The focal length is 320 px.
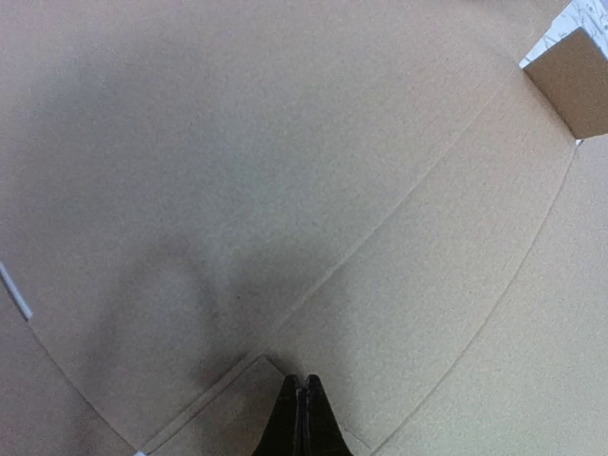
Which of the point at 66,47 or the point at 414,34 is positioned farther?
the point at 414,34

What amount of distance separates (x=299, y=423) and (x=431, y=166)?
10.0cm

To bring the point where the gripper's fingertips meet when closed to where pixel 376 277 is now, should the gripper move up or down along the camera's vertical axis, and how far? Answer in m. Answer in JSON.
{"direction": "up", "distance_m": 0.034}

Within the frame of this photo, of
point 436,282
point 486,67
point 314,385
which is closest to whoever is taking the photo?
point 314,385

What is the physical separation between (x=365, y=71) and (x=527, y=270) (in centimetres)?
11.1

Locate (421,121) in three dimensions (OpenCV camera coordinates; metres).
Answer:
(0.048, -0.041, 0.120)

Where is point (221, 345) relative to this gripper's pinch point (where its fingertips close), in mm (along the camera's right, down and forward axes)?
(-25, -14, 2)

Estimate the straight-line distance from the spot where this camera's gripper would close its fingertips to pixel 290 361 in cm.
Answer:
1.0

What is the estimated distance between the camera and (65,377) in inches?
3.26

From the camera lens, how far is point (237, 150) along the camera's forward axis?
106mm

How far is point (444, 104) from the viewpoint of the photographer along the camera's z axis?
0.406ft

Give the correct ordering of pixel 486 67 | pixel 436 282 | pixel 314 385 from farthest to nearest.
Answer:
pixel 486 67
pixel 436 282
pixel 314 385

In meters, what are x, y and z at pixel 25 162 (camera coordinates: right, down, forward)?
(-0.106, -0.023, 0.091)

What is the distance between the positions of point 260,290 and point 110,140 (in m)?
0.07

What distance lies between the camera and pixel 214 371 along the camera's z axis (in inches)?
3.66

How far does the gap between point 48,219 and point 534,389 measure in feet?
0.70

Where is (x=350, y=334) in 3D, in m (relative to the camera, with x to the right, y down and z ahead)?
(0.016, 0.037, 0.102)

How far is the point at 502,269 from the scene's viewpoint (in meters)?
0.12

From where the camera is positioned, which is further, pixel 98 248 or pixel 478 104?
pixel 478 104

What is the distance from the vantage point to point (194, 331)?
0.09 meters

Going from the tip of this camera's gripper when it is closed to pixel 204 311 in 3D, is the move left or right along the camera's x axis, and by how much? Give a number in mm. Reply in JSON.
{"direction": "left", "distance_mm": 31}

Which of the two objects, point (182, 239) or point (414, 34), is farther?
point (414, 34)

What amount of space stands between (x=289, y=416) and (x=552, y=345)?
13.2 centimetres

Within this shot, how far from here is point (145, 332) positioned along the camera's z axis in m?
0.09

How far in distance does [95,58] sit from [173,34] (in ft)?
0.11

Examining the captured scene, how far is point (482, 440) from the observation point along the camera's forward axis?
4.06 inches

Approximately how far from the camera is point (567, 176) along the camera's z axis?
133 millimetres
